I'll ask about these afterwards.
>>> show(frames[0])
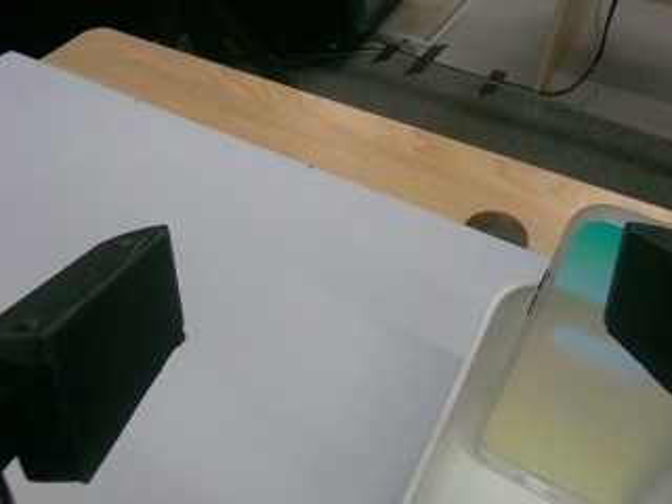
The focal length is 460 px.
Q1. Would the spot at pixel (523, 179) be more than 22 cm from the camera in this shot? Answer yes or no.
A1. Yes

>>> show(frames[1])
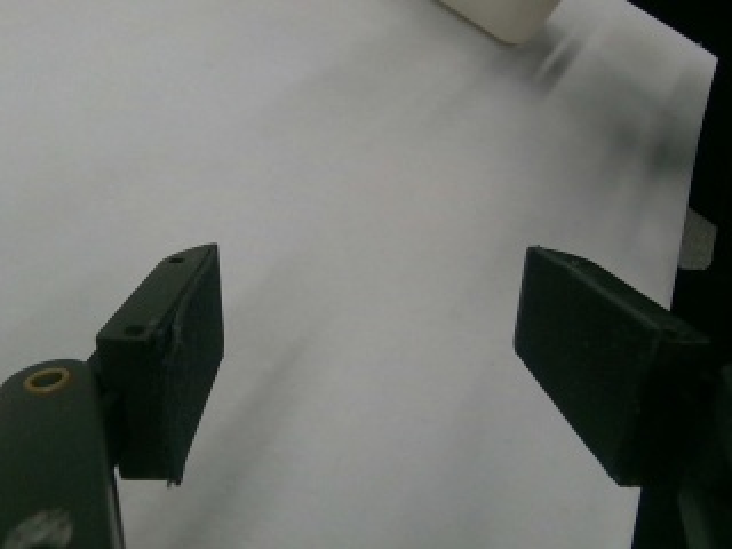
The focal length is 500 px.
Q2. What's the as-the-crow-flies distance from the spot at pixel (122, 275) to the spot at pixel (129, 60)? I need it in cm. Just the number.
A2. 11.4

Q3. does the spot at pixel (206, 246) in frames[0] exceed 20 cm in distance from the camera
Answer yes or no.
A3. Yes

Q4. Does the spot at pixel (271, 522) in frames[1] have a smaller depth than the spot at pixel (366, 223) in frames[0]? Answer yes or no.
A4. Yes

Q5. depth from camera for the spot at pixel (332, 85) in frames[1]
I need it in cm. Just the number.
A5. 25.7

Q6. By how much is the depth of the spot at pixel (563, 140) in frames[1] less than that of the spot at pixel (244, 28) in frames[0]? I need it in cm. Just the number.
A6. 119.6

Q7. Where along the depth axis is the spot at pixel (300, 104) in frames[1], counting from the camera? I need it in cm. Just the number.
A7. 24.1

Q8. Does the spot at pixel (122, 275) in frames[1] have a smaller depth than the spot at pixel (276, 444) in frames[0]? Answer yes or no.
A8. Yes

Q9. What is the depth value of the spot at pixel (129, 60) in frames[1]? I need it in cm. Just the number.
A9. 21.5

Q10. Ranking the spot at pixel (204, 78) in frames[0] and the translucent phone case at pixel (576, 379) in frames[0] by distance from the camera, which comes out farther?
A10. spot at pixel (204, 78) in frames[0]

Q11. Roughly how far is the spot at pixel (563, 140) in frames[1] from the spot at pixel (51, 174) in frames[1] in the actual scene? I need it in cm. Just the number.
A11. 27.3

